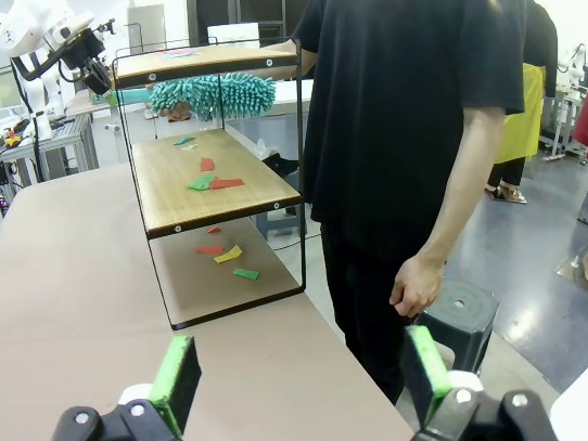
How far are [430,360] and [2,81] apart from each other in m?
3.553

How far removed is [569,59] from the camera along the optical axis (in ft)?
12.304

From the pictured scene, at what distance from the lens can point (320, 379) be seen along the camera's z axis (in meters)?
0.439

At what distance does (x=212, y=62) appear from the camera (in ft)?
1.241

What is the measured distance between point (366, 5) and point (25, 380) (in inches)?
30.07

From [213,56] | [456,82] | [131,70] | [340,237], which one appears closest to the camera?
[131,70]

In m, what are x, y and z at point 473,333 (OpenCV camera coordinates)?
(0.535, 0.332, 1.045)

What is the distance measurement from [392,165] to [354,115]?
0.110 meters

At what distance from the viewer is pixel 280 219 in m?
2.518

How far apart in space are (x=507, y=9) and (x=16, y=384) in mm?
863

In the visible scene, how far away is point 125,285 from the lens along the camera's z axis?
1.977 ft

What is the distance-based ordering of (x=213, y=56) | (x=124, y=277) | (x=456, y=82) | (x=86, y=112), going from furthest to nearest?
(x=86, y=112) → (x=124, y=277) → (x=456, y=82) → (x=213, y=56)

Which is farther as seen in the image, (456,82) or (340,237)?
(340,237)

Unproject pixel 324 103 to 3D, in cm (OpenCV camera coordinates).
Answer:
(6.0, -22.6, 73.0)

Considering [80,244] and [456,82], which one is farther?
[80,244]

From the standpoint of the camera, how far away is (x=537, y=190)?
2.888m

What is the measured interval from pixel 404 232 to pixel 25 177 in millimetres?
2722

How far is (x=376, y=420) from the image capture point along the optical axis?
1.251 feet

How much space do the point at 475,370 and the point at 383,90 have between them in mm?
1089

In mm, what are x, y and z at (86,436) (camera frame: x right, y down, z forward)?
(-52, 54, 77)

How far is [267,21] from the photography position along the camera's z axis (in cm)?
738.5

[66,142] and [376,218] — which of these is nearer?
[376,218]

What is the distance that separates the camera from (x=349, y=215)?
2.423 ft
